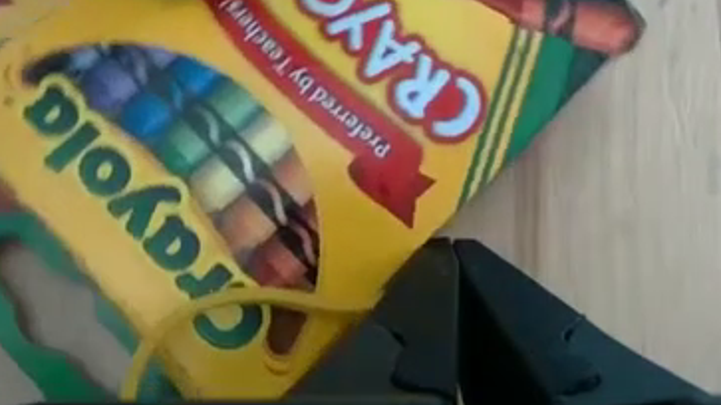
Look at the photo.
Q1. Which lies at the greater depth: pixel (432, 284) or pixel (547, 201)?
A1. Of the two, pixel (432, 284) and pixel (547, 201), the farther is pixel (547, 201).

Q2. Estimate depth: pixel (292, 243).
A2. Looking through the camera, pixel (292, 243) is about 9.7 cm away.

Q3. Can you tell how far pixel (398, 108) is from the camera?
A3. The distance from the camera to pixel (398, 108) is 10.1 cm.

